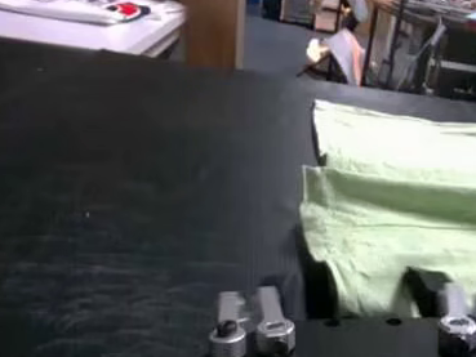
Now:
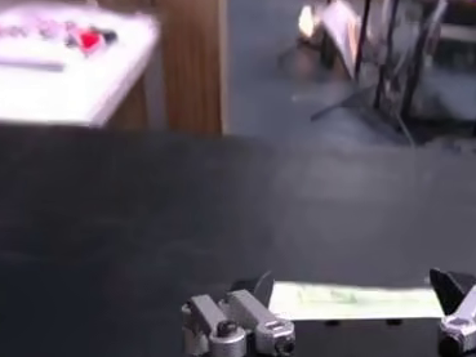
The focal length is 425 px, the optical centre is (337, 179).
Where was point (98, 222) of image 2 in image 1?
[141, 98]
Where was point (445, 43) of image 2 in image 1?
[446, 73]
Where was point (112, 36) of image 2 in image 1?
[147, 10]
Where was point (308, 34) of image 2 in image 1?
[316, 60]
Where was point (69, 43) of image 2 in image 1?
[111, 9]
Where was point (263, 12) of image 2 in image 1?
[274, 42]
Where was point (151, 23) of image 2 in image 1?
[178, 7]
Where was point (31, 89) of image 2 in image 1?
[81, 33]
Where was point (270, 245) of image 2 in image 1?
[276, 123]
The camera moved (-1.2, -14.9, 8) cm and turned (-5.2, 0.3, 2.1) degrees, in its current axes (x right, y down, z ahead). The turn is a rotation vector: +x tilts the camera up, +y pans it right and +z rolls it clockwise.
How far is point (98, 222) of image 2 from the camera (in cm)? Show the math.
Match in image 1: (141, 98)
Lens distortion: small
With the camera's turn undone = (141, 98) rotated by (5.2, -0.3, -2.1) degrees = (130, 64)
Parallax in y = 64 - 222 = -158 px
Pixels from centre = 64 - 179 = -115 px
Depth = (focal length × move down - pixels from centre × move ahead) / parallax = (425 × (-14.9) - (-115) × 8) / (-158) = (-6332.5 - (-920)) / (-158) = -5412.5 / (-158) = 34.3 cm
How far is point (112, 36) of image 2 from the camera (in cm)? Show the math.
Match in image 1: (147, 10)
Lens distortion: small
With the camera's turn undone = (147, 10) rotated by (5.2, -0.3, -2.1) degrees = (129, -29)
Parallax in y = -29 - 36 = -65 px
Pixels from centre = -29 - 179 = -208 px
Depth = (focal length × move down - pixels from centre × move ahead) / parallax = (425 × (-14.9) - (-208) × 8) / (-65) = (-6332.5 - (-1664)) / (-65) = -4668.5 / (-65) = 71.8 cm
